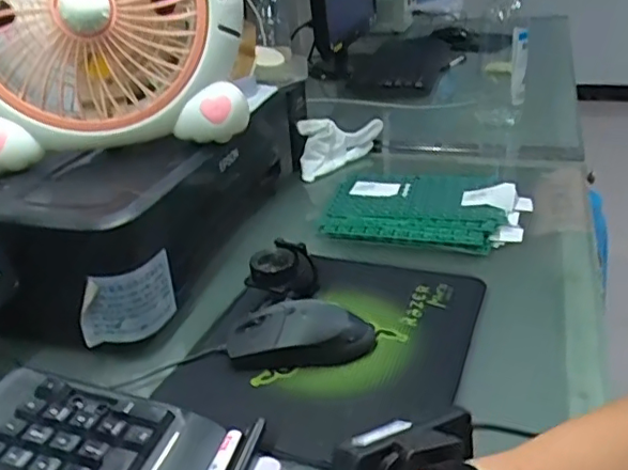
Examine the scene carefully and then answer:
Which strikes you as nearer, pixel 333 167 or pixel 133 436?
pixel 133 436

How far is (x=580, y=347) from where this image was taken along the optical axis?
49.6 cm

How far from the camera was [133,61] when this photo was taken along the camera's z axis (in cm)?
53.4

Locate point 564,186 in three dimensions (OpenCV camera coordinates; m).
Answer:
(0.312, -0.061, 0.775)

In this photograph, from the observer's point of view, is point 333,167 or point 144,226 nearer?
point 144,226

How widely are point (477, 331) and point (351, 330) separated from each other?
0.110m

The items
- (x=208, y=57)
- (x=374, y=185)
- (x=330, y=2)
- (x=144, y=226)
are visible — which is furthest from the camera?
(x=330, y=2)

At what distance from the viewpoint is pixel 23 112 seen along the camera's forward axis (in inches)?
20.47

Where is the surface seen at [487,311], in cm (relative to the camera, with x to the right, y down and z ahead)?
(15.0, 6.6, 53.9)

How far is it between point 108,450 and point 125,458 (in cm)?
1.4

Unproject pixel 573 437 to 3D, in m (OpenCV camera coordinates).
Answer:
(0.128, 0.099, 0.306)

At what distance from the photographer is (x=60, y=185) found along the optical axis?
0.531 m

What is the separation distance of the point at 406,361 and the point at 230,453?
163 millimetres

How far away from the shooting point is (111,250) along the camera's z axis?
0.476 meters

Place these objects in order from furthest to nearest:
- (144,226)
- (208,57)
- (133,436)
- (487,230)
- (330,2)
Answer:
1. (330,2)
2. (487,230)
3. (208,57)
4. (144,226)
5. (133,436)

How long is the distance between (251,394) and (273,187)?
0.336 metres

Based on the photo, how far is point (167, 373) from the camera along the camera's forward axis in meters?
0.490

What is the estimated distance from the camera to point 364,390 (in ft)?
1.503

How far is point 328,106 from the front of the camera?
1.364 metres

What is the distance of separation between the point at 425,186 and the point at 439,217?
76 millimetres

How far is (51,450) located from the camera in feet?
1.222

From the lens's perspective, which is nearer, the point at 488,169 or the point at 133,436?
the point at 133,436

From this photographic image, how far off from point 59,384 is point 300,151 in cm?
49.3
